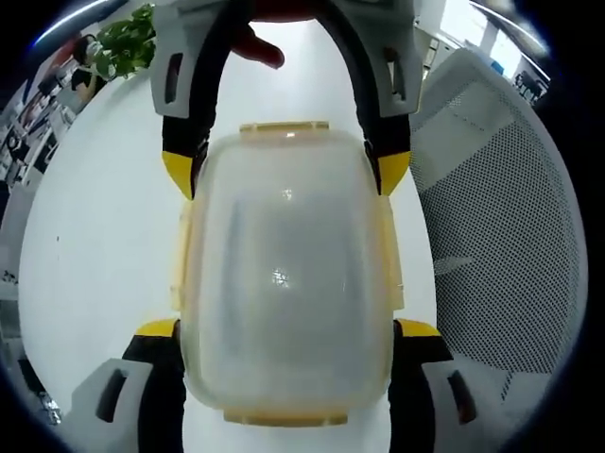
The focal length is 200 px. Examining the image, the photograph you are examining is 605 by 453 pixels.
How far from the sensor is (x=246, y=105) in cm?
24.4

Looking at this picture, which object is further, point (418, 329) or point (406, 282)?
point (406, 282)

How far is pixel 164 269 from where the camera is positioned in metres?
0.164

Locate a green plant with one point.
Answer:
(118, 42)

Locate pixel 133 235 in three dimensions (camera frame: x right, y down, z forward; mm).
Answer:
(-188, 9, 176)

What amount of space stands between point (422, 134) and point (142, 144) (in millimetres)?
415

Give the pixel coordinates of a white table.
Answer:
(95, 236)

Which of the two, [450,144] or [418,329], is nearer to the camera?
[418,329]

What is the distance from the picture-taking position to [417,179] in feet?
0.736

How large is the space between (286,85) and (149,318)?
1.202 ft

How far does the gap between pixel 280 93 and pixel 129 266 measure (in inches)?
12.17

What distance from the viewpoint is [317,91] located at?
25.7 centimetres

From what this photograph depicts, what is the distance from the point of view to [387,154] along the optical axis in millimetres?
111

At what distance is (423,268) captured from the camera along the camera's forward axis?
16.2cm

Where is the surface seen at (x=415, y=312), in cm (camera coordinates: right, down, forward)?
(11.0, 7.8, 14.8)

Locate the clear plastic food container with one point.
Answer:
(284,274)

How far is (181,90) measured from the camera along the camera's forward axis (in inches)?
2.96

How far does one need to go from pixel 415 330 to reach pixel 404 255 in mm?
96

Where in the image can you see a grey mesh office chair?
(501, 236)

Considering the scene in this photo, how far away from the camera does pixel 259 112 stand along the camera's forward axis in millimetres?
236

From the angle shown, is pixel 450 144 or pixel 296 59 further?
pixel 296 59
